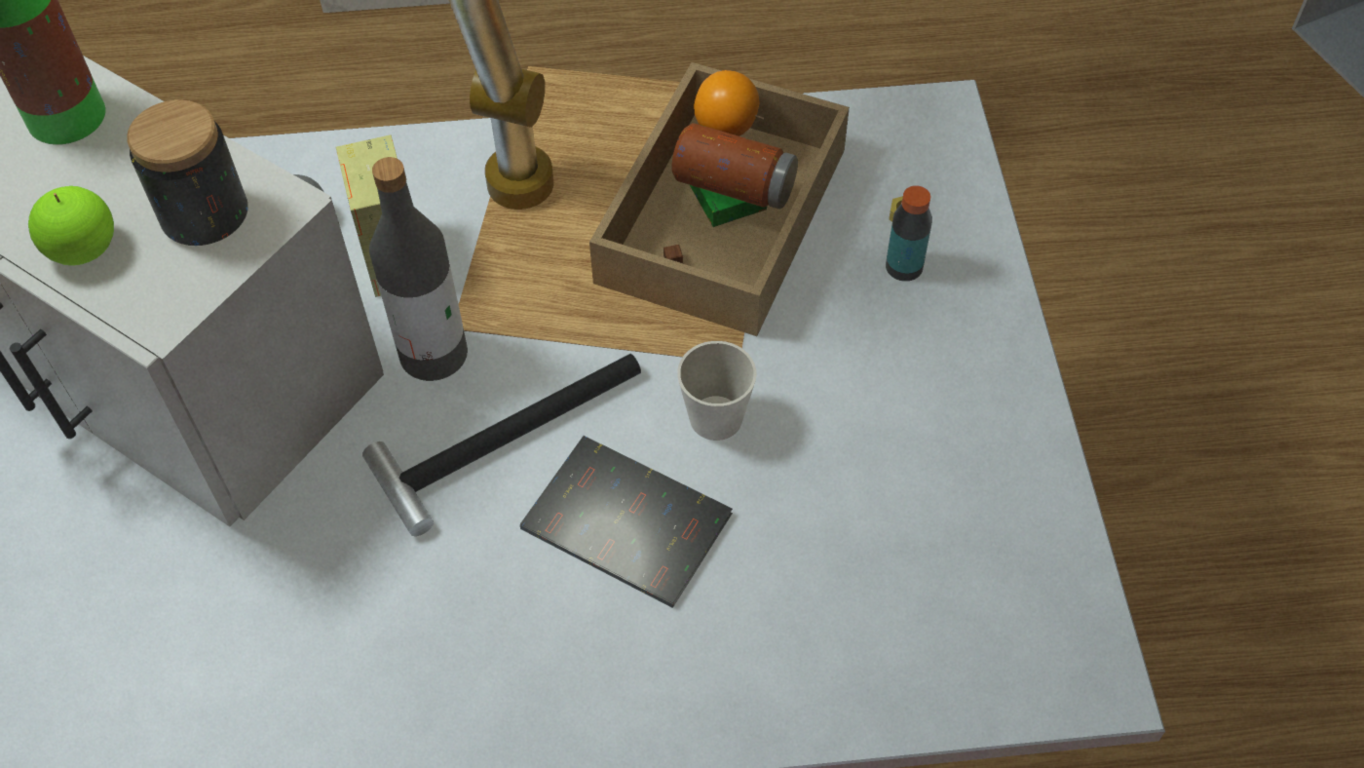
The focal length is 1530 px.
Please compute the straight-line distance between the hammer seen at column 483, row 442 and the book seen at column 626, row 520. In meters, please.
0.17 m.
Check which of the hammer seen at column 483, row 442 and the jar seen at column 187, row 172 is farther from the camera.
The hammer.
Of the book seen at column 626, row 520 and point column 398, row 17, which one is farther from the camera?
Point column 398, row 17.
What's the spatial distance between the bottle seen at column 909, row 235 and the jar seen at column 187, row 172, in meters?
0.76 m.
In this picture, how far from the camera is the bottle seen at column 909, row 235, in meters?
1.68 m.
